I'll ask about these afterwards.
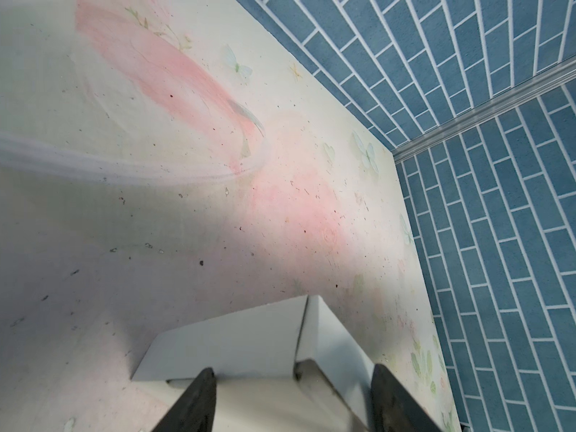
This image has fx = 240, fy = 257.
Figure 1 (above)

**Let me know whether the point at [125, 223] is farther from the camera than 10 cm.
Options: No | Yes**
Yes

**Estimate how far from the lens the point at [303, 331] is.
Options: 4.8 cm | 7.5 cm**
7.5 cm

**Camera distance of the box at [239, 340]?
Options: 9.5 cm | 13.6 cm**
9.5 cm

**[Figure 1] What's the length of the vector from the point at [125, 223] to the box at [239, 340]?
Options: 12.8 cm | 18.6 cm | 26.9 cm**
12.8 cm

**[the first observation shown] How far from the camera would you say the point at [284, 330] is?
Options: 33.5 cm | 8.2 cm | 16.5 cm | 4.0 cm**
8.2 cm

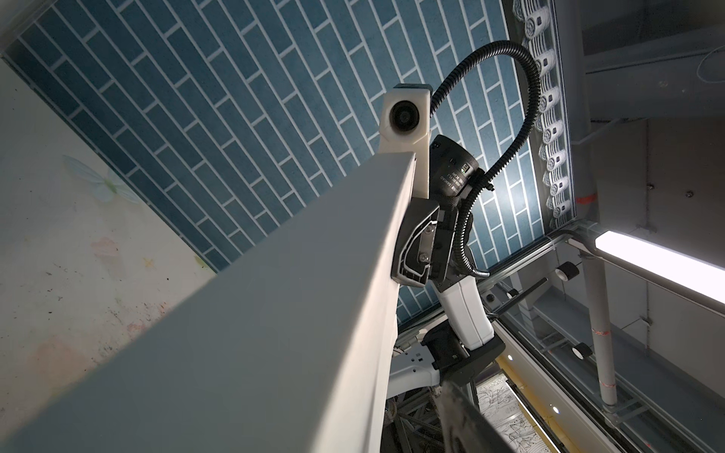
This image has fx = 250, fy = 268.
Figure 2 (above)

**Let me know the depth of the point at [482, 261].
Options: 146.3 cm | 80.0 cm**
80.0 cm

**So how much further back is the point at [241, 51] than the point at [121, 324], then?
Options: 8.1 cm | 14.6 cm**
14.6 cm

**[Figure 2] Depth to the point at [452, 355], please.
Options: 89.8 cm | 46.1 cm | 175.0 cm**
46.1 cm

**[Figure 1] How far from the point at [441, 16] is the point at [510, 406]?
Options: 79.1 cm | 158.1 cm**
79.1 cm

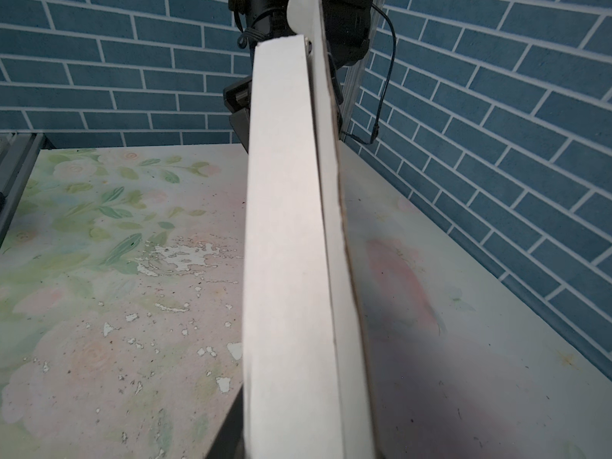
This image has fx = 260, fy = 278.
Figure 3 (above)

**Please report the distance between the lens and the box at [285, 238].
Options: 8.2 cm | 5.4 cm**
8.2 cm

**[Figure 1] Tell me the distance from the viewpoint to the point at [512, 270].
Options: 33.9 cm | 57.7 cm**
57.7 cm

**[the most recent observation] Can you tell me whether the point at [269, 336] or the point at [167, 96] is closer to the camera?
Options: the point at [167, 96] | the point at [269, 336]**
the point at [269, 336]

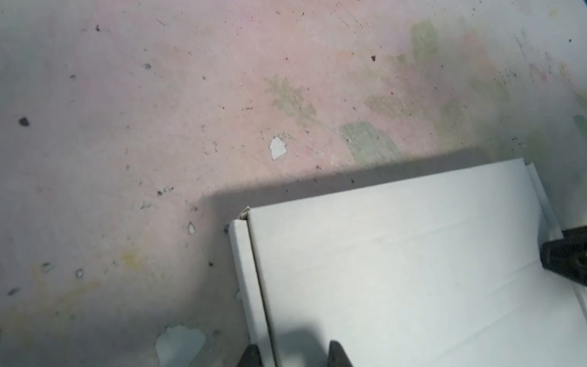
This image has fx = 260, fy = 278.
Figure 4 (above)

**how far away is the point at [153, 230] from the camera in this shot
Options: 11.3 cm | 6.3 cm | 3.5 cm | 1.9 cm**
11.3 cm

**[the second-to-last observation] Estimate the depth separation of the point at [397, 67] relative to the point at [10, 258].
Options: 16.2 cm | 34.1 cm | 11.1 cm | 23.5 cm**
34.1 cm

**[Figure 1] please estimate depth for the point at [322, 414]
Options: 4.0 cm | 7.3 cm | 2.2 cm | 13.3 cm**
7.3 cm

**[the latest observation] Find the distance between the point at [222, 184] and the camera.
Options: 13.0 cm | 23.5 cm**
13.0 cm

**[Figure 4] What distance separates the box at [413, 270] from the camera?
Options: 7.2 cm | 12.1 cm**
12.1 cm

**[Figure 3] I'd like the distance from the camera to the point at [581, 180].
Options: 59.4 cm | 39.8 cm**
39.8 cm

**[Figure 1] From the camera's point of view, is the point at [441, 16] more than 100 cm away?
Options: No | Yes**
No

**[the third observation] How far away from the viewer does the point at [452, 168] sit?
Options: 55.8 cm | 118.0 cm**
55.8 cm

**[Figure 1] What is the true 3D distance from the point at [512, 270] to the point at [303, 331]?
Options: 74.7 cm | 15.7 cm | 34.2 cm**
74.7 cm

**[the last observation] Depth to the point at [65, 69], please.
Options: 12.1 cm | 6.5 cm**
12.1 cm

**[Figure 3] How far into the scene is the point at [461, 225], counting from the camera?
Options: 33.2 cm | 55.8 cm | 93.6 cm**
55.8 cm

